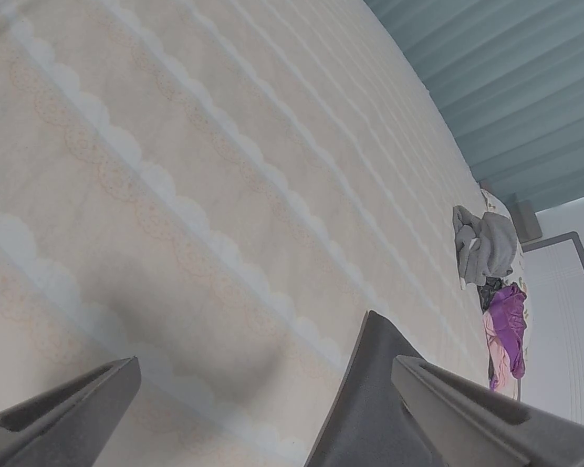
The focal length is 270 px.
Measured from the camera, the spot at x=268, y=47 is 263 mm away.
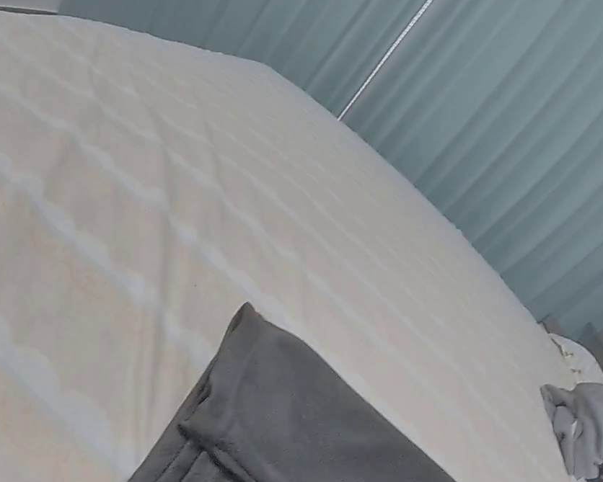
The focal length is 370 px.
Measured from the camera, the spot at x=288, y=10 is 1536 mm away.
